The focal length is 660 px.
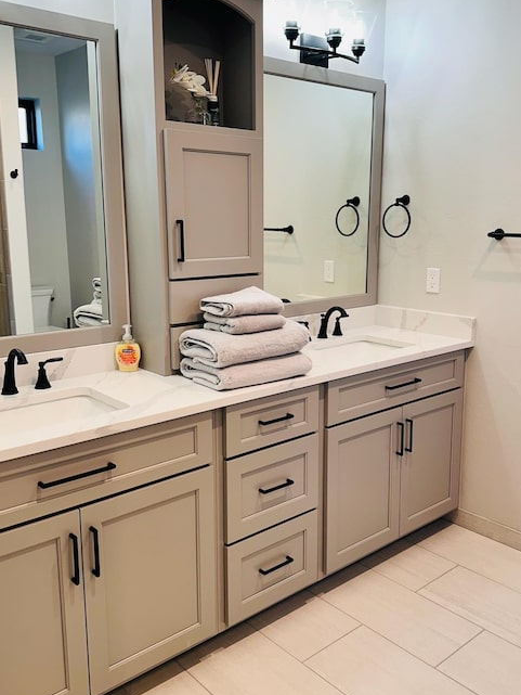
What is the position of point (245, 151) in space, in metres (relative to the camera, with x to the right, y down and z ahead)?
(-0.05, -0.71, 2.37)

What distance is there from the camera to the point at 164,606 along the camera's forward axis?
1.99 metres

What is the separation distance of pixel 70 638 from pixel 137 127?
1.57 meters

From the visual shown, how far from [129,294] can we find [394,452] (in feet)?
4.01

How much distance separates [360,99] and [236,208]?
1062 millimetres

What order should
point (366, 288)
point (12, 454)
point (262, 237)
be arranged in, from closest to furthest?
1. point (12, 454)
2. point (262, 237)
3. point (366, 288)

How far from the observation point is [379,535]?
2.67 meters

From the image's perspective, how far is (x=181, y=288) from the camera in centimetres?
226

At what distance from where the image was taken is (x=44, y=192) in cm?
216

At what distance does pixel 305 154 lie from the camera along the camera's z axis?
284 cm

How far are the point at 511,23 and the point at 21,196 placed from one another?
2006mm

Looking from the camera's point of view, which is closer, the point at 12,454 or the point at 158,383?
the point at 12,454

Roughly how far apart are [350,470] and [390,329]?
3.02ft

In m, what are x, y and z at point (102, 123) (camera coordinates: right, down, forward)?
(-0.54, -0.76, 2.23)

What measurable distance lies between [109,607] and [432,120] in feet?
7.78

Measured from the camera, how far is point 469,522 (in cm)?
302

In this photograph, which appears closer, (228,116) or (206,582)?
(206,582)

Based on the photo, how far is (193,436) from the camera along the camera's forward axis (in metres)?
1.98

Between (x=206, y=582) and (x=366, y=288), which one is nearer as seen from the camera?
(x=206, y=582)

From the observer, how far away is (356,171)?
3087 millimetres

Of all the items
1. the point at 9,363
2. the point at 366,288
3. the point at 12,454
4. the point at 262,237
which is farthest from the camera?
the point at 366,288

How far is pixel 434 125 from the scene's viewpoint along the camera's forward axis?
9.60 ft

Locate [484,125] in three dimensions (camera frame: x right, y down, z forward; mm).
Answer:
(946, -937, 2741)
